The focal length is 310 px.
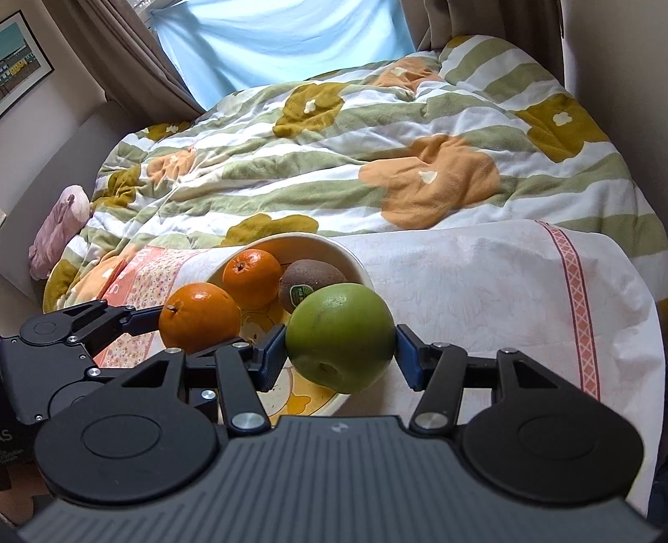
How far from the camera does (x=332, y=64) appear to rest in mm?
1212

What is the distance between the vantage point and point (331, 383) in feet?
0.41

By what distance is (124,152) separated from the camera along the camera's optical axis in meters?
1.12

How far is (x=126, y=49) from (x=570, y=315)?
1772mm

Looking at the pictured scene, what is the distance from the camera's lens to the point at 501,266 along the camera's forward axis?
243mm

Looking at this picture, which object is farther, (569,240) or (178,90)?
(178,90)

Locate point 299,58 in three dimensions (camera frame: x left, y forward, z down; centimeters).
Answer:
(17.4, 121.5, -90.8)

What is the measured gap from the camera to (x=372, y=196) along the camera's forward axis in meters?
0.58

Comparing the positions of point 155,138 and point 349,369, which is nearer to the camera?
point 349,369

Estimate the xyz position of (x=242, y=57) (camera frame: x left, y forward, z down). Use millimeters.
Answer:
(456, 1227, -962)

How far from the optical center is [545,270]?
221mm

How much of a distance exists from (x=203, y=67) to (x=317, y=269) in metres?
1.57

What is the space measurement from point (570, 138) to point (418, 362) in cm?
66.6

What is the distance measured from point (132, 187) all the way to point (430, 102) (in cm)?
106.0

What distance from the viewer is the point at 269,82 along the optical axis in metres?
1.32

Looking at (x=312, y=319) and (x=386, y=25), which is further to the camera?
(x=386, y=25)

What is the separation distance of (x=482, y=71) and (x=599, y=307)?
0.81 metres

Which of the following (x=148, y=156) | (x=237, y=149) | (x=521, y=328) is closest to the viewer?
(x=521, y=328)

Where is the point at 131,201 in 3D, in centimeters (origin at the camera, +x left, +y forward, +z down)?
(76.4, 95.9, -20.5)

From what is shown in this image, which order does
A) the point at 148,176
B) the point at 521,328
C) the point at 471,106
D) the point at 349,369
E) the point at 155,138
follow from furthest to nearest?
the point at 155,138 > the point at 148,176 > the point at 471,106 > the point at 521,328 > the point at 349,369

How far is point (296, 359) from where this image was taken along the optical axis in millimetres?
122

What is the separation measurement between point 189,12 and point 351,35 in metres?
0.81

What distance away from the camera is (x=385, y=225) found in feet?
1.78
